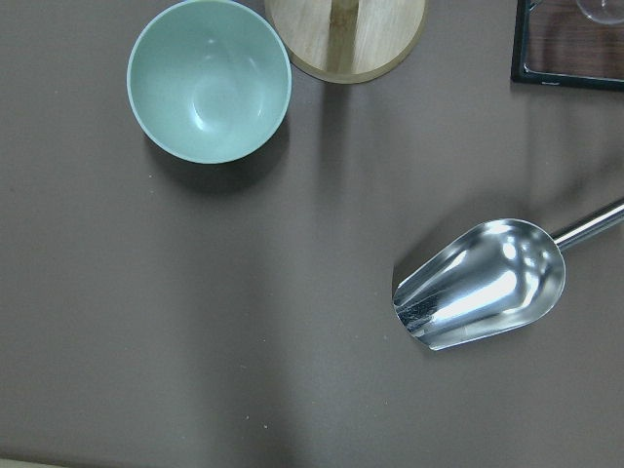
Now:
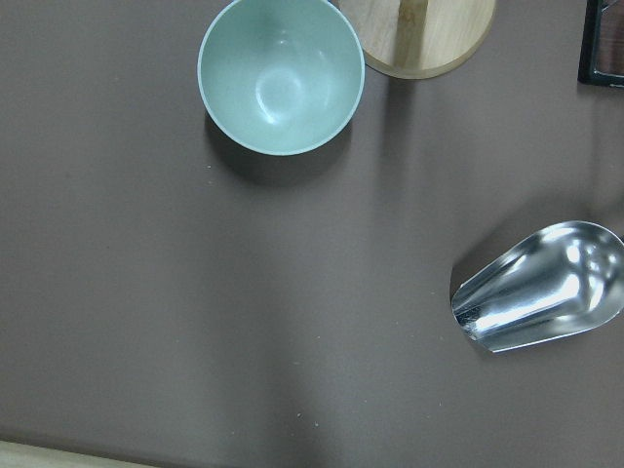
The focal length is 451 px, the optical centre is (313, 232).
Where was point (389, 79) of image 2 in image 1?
[324, 84]
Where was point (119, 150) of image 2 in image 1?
[60, 163]
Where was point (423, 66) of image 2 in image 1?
[356, 71]
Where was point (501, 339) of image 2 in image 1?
[443, 336]
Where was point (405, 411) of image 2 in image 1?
[352, 411]
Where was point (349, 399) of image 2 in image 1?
[297, 400]
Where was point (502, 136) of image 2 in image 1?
[438, 136]
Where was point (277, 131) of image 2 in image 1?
[213, 139]
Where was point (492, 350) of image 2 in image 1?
[435, 348]
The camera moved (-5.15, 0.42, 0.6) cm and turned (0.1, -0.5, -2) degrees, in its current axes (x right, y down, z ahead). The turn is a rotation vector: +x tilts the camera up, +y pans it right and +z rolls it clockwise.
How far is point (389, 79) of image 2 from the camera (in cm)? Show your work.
Match in image 1: (324, 84)
Lens distortion: small
Corrected for the turn = (324, 84) rotated by (-0.1, 0.5, 2) degrees = (333, 85)
Shift in x = 333 − 389 = -56 px
Pixels from centre = 333 − 313 = 20 px
Depth = (focal length × move right − pixels from centre × move ahead) / shift = (451 × (-5.15) − 20 × 0.6) / (-56) = (-2322.65 − 12) / (-56) = -2334.65 / (-56) = 41.7 cm
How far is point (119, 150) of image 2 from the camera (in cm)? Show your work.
Match in image 1: (60, 163)
Lens distortion: small
Corrected for the turn = (60, 163) rotated by (-0.1, 0.5, 2) degrees = (68, 155)
Shift in x = 68 − 119 = -51 px
Pixels from centre = 68 − 313 = -245 px
Depth = (focal length × move right − pixels from centre × move ahead) / shift = (451 × (-5.15) − (-245) × 0.6) / (-51) = (-2322.65 − (-147)) / (-51) = -2175.65 / (-51) = 42.7 cm
